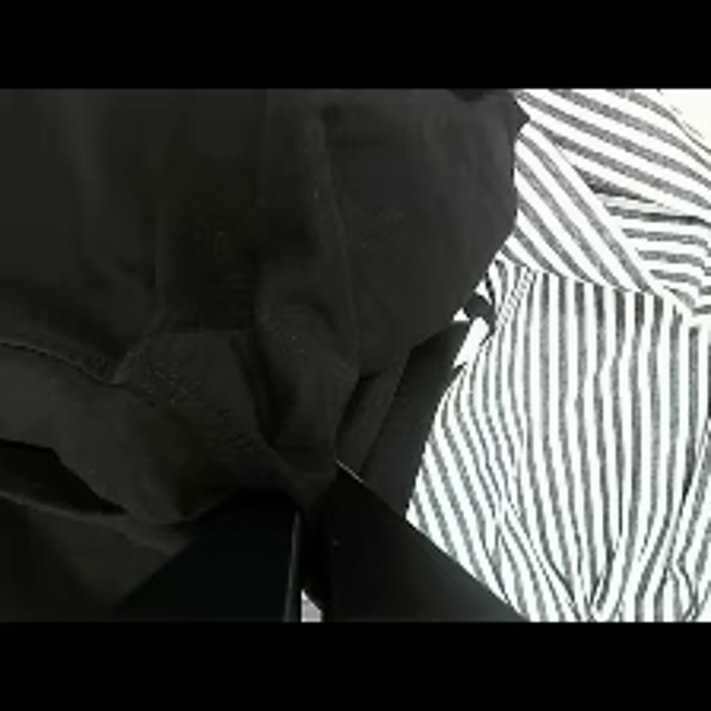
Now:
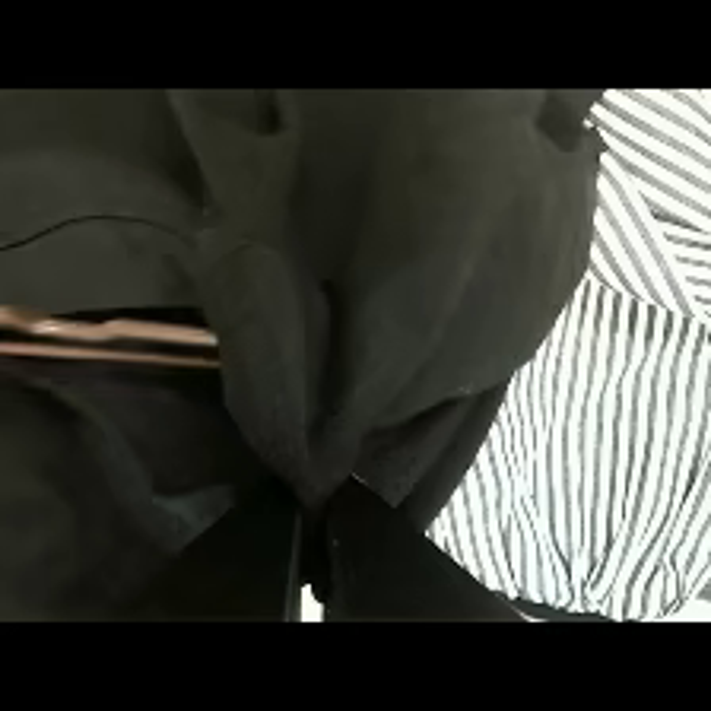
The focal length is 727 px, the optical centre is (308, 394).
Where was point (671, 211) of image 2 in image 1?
[611, 182]
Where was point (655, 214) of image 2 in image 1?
[592, 185]
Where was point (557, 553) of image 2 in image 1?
[554, 573]
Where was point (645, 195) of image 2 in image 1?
[579, 166]
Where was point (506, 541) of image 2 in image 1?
[497, 564]
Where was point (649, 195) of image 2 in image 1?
[582, 166]
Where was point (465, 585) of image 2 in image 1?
on the gripper
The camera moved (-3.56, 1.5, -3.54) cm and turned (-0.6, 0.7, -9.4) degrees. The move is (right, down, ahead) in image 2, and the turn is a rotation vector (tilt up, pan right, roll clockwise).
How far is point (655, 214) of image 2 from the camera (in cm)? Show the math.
Match in image 1: (592, 185)
Lens distortion: small
Without the rotation = (592, 185) rotated by (0.6, -0.7, 9.4) degrees = (613, 226)
Shift in x = 613 - 655 = -42 px
Pixels from centre = 613 - 308 = 305 px
Depth = (focal length * move right - pixels from centre * move ahead) / shift = (727 * (-3.56) - 305 * (-3.54)) / (-42) = (-2588.12 - (-1079.7)) / (-42) = -1508.42 / (-42) = 35.9 cm
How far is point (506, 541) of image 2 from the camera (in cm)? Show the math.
Match in image 1: (497, 564)
Lens distortion: small
Without the rotation = (497, 564) rotated by (0.6, -0.7, 9.4) degrees = (458, 583)
Shift in x = 458 - 506 = -48 px
Pixels from centre = 458 - 308 = 150 px
Depth = (focal length * move right - pixels from centre * move ahead) / shift = (727 * (-3.56) - 150 * (-3.54)) / (-48) = (-2588.12 - (-531)) / (-48) = -2057.12 / (-48) = 42.9 cm
